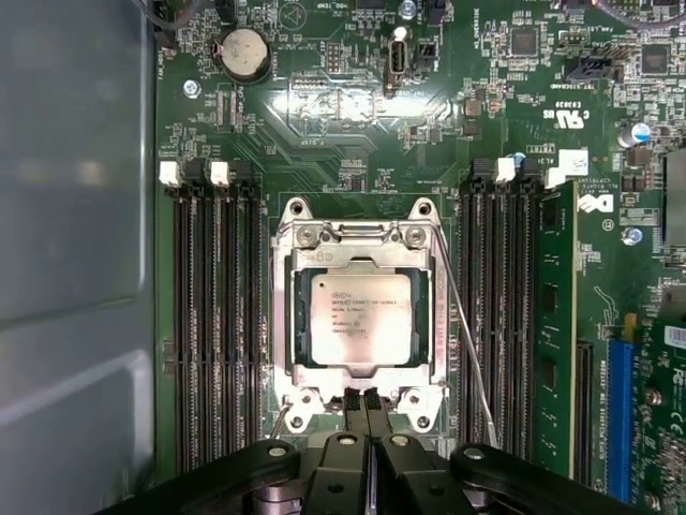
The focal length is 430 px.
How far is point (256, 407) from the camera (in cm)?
18.9
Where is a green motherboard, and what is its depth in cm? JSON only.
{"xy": [496, 112], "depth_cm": 18.9}
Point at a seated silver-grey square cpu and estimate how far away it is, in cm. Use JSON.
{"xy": [360, 308], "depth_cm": 18.1}
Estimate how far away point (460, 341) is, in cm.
18.9
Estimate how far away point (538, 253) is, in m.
0.183
